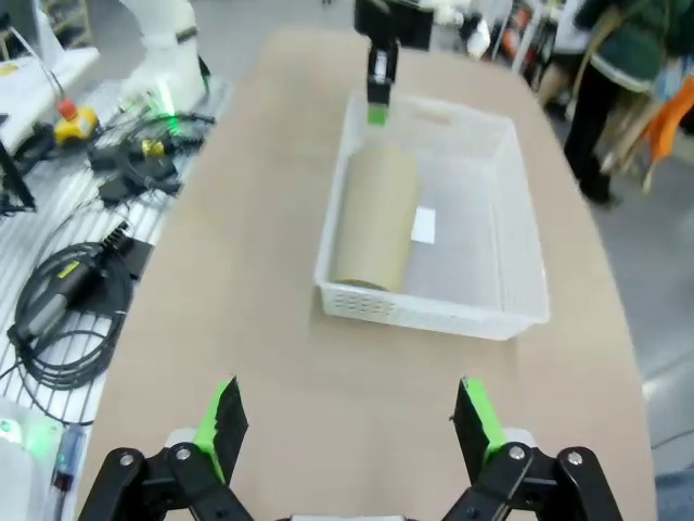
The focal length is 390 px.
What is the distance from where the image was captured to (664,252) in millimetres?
1834

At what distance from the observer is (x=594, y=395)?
0.37 meters

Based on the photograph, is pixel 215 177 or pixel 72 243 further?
pixel 72 243

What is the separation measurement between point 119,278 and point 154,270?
18.1 cm

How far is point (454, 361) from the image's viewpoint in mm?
371

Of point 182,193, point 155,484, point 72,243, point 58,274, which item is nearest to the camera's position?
point 155,484

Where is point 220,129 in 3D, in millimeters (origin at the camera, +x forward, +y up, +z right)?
(521, 206, -185)

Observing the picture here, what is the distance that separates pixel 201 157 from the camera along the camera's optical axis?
0.48 m

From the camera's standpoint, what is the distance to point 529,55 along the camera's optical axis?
2.26m

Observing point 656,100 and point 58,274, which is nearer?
point 58,274

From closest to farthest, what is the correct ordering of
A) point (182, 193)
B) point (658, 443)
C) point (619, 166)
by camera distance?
point (182, 193) → point (658, 443) → point (619, 166)

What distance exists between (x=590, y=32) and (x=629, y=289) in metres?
1.27

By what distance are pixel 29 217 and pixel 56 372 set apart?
0.34 meters

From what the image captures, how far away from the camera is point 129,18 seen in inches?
103.04

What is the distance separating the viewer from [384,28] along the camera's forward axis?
34.2 centimetres

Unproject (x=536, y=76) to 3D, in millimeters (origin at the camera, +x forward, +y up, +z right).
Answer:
(2301, 1376, 1308)

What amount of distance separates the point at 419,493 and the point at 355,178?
295 millimetres

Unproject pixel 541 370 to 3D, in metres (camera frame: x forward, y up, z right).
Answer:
(0.377, -0.104, 0.205)

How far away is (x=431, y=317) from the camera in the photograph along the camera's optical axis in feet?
1.14

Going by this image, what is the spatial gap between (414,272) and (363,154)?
0.14 meters

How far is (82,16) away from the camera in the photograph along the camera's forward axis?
210.2 centimetres

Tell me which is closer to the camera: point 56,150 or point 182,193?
point 182,193

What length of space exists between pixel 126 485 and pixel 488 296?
40.7 cm
